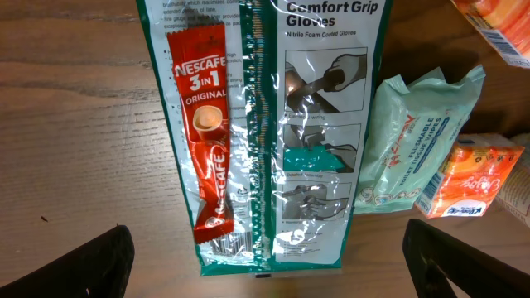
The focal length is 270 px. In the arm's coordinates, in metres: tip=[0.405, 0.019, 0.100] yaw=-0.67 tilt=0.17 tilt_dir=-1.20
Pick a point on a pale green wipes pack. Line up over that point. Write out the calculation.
Pale green wipes pack: pixel (420, 110)
Going straight down, the gripper lands at: (242, 129)
Gap right in the image ≈ 0.110 m
Gap up in the image ≈ 0.016 m
Image right, in the arm's axes = (cos(yaw), sin(yaw)) = (cos(-0.67), sin(-0.67)) = (0.784, -0.621)
Image up, in the arm's axes = (-sin(yaw), cos(yaw)) = (0.621, 0.784)
Move = gap right × image right + gap up × image up = 0.110 × (0.784, -0.621) + 0.016 × (0.621, 0.784) = (0.096, -0.056) m
Target = tip + move = (0.405, 0.019) + (0.096, -0.056) = (0.501, -0.037) m
Length of the move = √(0.096² + (-0.056)²) = 0.111 m
Lined up before moving (within 0.02 m)? 0.111 ≥ 0.02, so no
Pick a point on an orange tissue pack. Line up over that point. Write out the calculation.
Orange tissue pack: pixel (468, 179)
Going straight down, the gripper lands at: (242, 129)
Gap right in the image ≈ 0.175 m
Gap up in the image ≈ -0.047 m
Image right, in the arm's axes = (cos(yaw), sin(yaw)) = (cos(-0.67), sin(-0.67)) = (0.784, -0.621)
Image up, in the arm's axes = (-sin(yaw), cos(yaw)) = (0.621, 0.784)
Move = gap right × image right + gap up × image up = 0.175 × (0.784, -0.621) + (-0.047) × (0.621, 0.784) = (0.108, -0.146) m
Target = tip + move = (0.405, 0.019) + (0.108, -0.146) = (0.513, -0.127) m
Length of the move = √(0.108² + (-0.146)²) = 0.182 m
Lined up before moving (within 0.02 m)? 0.182 ≥ 0.02, so no
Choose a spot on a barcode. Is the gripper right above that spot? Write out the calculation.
Barcode: pixel (230, 244)
Going straight down, the gripper lands at: (242, 129)
Gap right in the image ≈ -0.014 m
Gap up in the image ≈ -0.111 m
Image right, in the arm's axes = (cos(yaw), sin(yaw)) = (cos(-0.67), sin(-0.67)) = (0.784, -0.621)
Image up, in the arm's axes = (-sin(yaw), cos(yaw)) = (0.621, 0.784)
Move = gap right × image right + gap up × image up = -0.014 × (0.784, -0.621) + (-0.111) × (0.621, 0.784) = (-0.080, -0.078) m
Target = tip + move = (0.405, 0.019) + (-0.080, -0.078) = (0.325, -0.059) m
Length of the move = √((-0.080)² + (-0.078)²) = 0.112 m
Lined up (within 0.02 m)? 0.112 ≥ 0.02, so no
